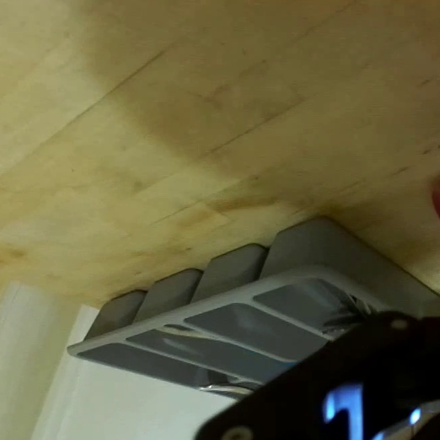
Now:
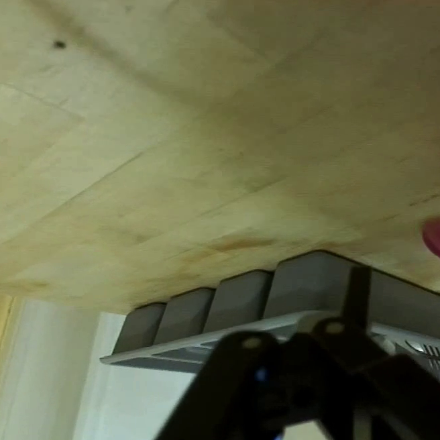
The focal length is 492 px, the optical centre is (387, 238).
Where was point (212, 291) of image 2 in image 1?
[201, 272]
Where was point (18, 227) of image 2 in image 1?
[12, 158]
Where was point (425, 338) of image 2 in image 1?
hidden
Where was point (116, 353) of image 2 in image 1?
[88, 338]
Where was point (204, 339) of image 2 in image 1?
[190, 311]
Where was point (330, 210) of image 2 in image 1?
[341, 155]
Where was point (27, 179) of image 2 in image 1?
[36, 83]
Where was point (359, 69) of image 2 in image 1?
out of view
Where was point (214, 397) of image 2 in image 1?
on the gripper
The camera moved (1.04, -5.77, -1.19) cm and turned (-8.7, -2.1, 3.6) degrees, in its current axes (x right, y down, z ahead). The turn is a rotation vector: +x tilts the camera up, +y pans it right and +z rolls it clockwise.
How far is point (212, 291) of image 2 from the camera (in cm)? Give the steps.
Match in image 1: (201, 272)
Lens distortion: small
Corrected for the turn = (201, 272) rotated by (8.7, 2.1, -3.6) degrees = (222, 208)
Disparity in y = 208 − 291 = -83 px
Pixels from centre = 208 − 238 = -30 px
Depth = (focal length × move down − pixels from centre × move ahead) / disparity = (492 × (-5.77) − (-30) × (-1.19)) / (-83) = (-2838.84 − 35.7) / (-83) = -2874.54 / (-83) = 34.6 cm
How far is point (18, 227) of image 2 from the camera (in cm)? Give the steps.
Match in image 1: (12, 158)
Lens distortion: small
Corrected for the turn = (12, 158) rotated by (8.7, 2.1, -3.6) degrees = (21, 106)
Disparity in y = 106 − 227 = -121 px
Pixels from centre = 106 − 238 = -132 px
Depth = (focal length × move down − pixels from centre × move ahead) / disparity = (492 × (-5.77) − (-132) × (-1.19)) / (-121) = (-2838.84 − 157.08) / (-121) = -2995.92 / (-121) = 24.8 cm
